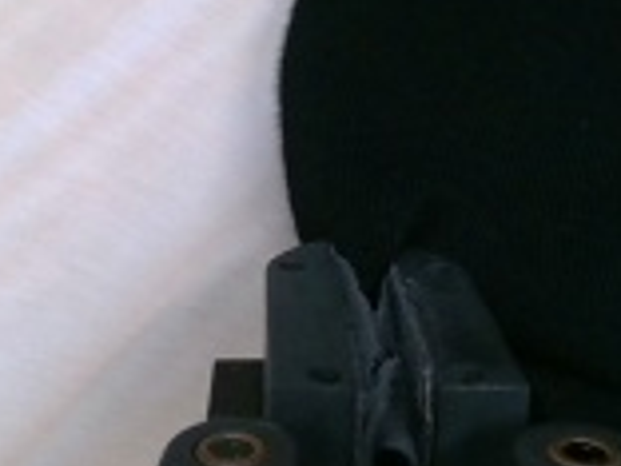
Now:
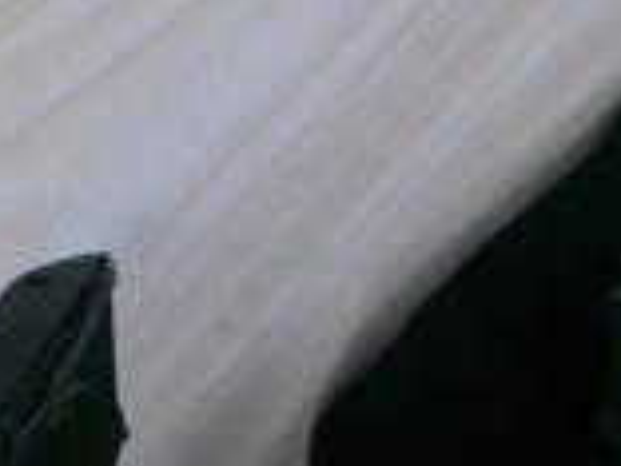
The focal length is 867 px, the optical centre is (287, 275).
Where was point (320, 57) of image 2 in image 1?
[91, 360]
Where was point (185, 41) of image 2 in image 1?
out of view
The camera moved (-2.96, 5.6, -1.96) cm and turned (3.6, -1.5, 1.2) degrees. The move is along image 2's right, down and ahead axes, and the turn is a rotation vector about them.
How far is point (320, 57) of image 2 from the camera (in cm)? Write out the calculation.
Match in image 1: (91, 360)
Lens distortion: small
Corrected for the turn = (91, 360) rotated by (-3.6, 1.5, -1.2) degrees = (116, 419)
Shift in y = 419 - 57 = 362 px
Pixels from centre = 419 - 275 = 144 px
Depth = (focal length * move down - pixels from centre * move ahead) / shift = (867 * 5.6 - 144 * (-1.96)) / 362 = (4855.2 - (-282.24)) / 362 = 5137.44 / 362 = 14.2 cm
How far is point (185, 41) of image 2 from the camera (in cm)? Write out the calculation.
Match in image 1: out of view, so can't triangulate
Estimated depth ≈ 14.3 cm
